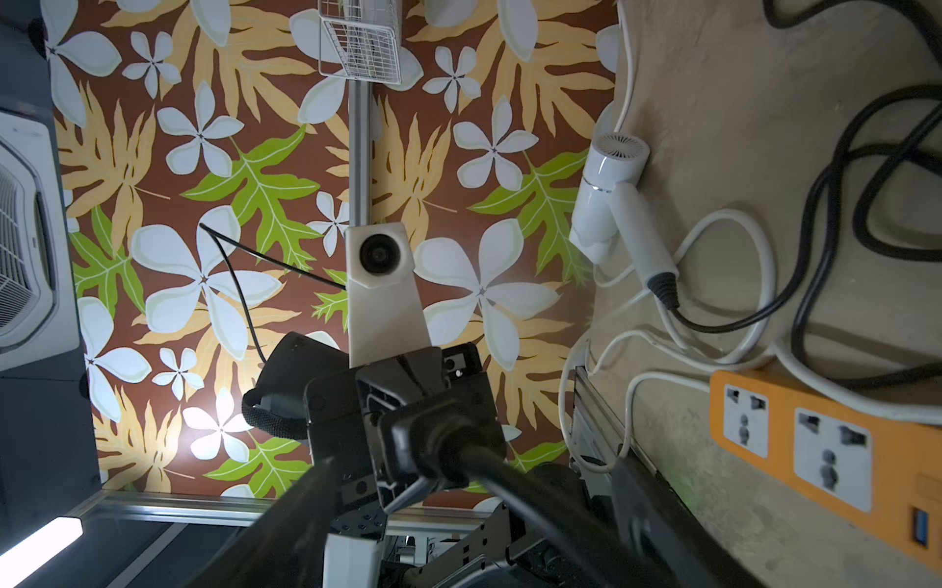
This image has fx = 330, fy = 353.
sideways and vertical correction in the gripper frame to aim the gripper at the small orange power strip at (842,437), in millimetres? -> 174 millimetres right, then 38 millimetres down.
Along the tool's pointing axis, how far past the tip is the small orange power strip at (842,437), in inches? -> Around 1.9 inches.
